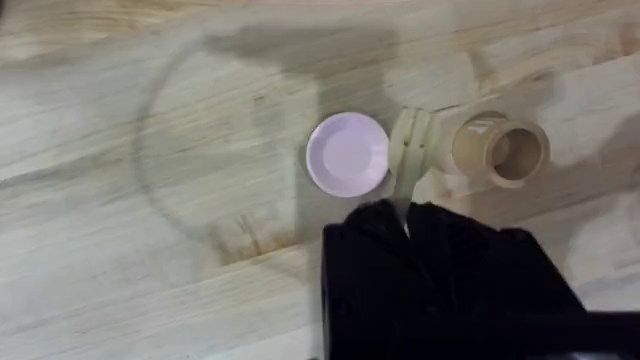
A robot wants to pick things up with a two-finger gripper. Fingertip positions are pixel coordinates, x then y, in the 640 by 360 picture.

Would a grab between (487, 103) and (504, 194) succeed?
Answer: Yes

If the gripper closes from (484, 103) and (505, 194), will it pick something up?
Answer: Yes

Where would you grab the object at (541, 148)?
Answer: [[484, 192], [508, 106]]

